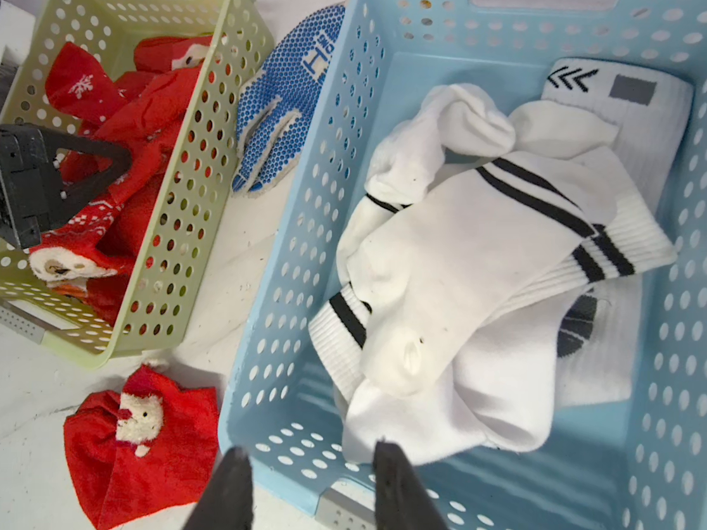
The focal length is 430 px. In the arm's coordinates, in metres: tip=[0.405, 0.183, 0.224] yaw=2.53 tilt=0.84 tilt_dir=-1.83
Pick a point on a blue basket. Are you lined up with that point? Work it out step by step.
Blue basket: pixel (592, 517)
Where the gripper would land if it went straight down: (407, 413)
Gap right in the image ≈ 0.088 m
Gap up in the image ≈ -0.051 m
Image right, in the arm's axes = (cos(yaw), sin(yaw)) = (cos(2.53), sin(2.53)) = (-0.819, 0.574)
Image up, in the arm's axes = (-sin(yaw), cos(yaw)) = (-0.574, -0.819)
Move = gap right * image right + gap up * image up = 0.088 * (-0.819, 0.574) + (-0.051) * (-0.574, -0.819) = (-0.043, 0.092) m
New position = tip + move = (0.405, 0.183) + (-0.043, 0.092) = (0.362, 0.275) m
Length of the move = sqrt((-0.043)^2 + 0.092^2) = 0.102 m
Lined up (within 0.02 m)? 0.102 >= 0.02, so no
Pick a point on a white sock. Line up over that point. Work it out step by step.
White sock: pixel (436, 270)
Where the gripper would land if it went straight down: (407, 413)
Gap right in the image ≈ 0.022 m
Gap up in the image ≈ 0.067 m
Image right, in the arm's axes = (cos(yaw), sin(yaw)) = (cos(2.53), sin(2.53)) = (-0.819, 0.574)
Image up, in the arm's axes = (-sin(yaw), cos(yaw)) = (-0.574, -0.819)
Move = gap right * image right + gap up * image up = 0.022 * (-0.819, 0.574) + 0.067 * (-0.574, -0.819) = (-0.056, -0.042) m
New position = tip + move = (0.405, 0.183) + (-0.056, -0.042) = (0.349, 0.141) m
Length of the move = sqrt((-0.056)^2 + (-0.042)^2) = 0.070 m
Lined up already (within 0.02 m)? 0.070 >= 0.02, so no
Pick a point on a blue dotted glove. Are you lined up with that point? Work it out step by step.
Blue dotted glove: pixel (279, 95)
Where the gripper would land if it went straight down: (407, 413)
Gap right in the image ≈ -0.098 m
Gap up in the image ≈ 0.225 m
Image right, in the arm's axes = (cos(yaw), sin(yaw)) = (cos(2.53), sin(2.53)) = (-0.819, 0.574)
Image up, in the arm's axes = (-sin(yaw), cos(yaw)) = (-0.574, -0.819)
Move = gap right * image right + gap up * image up = -0.098 * (-0.819, 0.574) + 0.225 * (-0.574, -0.819) = (-0.049, -0.241) m
New position = tip + move = (0.405, 0.183) + (-0.049, -0.241) = (0.356, -0.058) m
Length of the move = sqrt((-0.049)^2 + (-0.241)^2) = 0.246 m
Lined up (within 0.02 m)? 0.246 >= 0.02, so no
